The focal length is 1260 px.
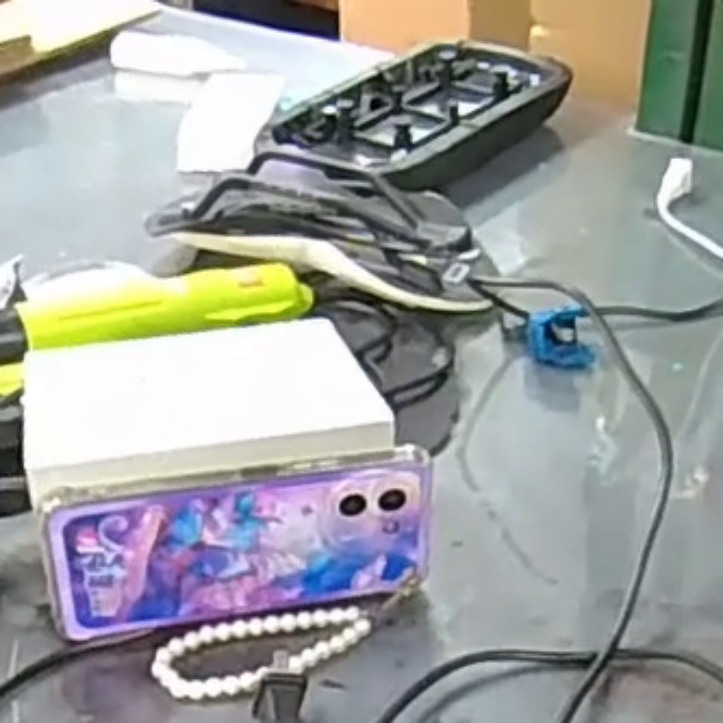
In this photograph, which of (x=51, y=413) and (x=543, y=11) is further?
(x=543, y=11)

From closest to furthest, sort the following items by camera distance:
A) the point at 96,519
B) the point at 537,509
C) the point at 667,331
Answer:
1. the point at 96,519
2. the point at 537,509
3. the point at 667,331

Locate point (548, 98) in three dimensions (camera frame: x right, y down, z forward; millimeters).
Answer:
(154, -216, 1040)

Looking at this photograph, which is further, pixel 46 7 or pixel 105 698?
pixel 46 7

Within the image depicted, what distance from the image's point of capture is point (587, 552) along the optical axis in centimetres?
74.7

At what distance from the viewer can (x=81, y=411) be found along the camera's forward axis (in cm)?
56.0

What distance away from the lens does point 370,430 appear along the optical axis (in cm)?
55.5

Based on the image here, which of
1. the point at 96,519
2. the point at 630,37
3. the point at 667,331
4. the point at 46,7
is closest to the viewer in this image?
the point at 96,519

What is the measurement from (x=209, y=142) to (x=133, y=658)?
51.3cm

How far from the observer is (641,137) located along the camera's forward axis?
3.399 ft

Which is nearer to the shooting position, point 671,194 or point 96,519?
point 96,519

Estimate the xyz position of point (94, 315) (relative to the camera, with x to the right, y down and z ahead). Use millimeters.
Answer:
(-150, -26, 709)

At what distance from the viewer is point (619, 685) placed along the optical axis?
0.55 m

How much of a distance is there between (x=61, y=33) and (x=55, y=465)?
0.74 m

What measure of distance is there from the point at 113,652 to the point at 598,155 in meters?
0.64

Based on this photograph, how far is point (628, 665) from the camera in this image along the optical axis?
552 millimetres

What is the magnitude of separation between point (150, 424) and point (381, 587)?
12.9cm

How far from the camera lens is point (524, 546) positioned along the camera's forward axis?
0.75 metres

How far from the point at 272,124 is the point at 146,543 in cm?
51.8

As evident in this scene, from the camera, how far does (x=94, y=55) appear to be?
119.3cm

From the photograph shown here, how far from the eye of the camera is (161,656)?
0.55 m

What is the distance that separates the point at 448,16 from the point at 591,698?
5.687 ft

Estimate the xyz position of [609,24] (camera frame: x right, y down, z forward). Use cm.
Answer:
(21.2, -28.8, 108.1)
